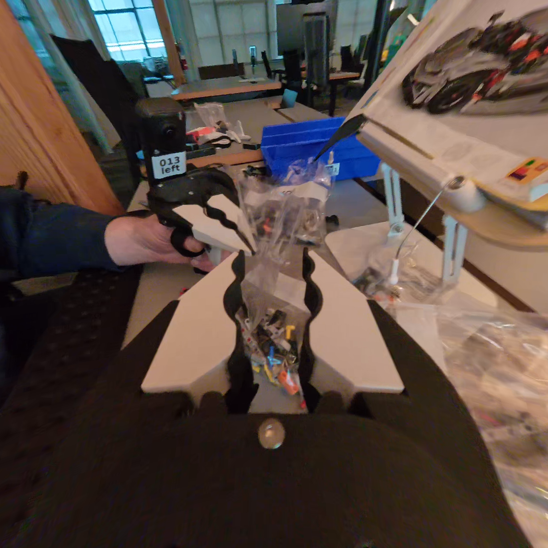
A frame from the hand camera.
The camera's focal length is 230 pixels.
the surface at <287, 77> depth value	381.0 centimetres
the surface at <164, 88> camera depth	430.0 centimetres
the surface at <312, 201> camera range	43.4 centimetres
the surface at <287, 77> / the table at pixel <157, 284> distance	476.7 centimetres
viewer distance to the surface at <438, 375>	6.6 centimetres
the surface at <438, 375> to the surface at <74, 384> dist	32.4 centimetres
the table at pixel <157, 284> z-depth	37.4 centimetres
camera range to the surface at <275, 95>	170.5 centimetres
